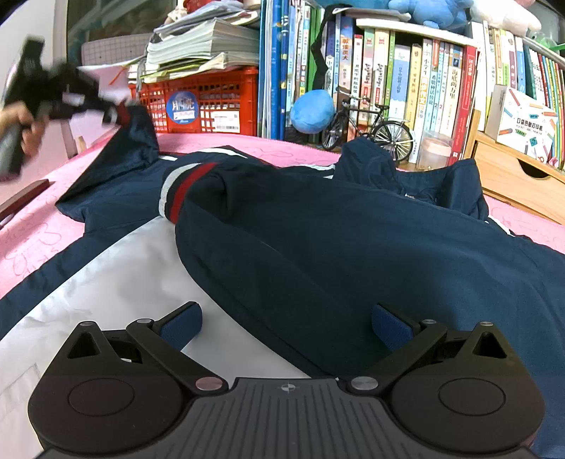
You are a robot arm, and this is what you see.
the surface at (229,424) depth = 4 cm
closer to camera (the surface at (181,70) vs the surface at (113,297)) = the surface at (113,297)
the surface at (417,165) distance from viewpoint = 37 cm
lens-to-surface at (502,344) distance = 6 cm
